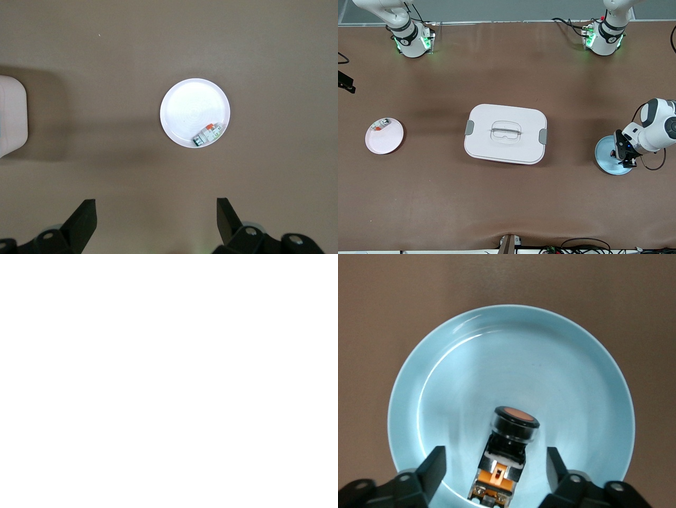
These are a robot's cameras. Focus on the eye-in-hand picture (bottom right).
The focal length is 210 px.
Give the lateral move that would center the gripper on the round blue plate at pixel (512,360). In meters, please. Centering the tool tip on the round blue plate at pixel (512,360) calls for a sideways translation of 0.013 meters right.
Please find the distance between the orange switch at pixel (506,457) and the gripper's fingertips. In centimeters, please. The distance separating the orange switch at pixel (506,457) from the fingertips is 3.1 centimeters.
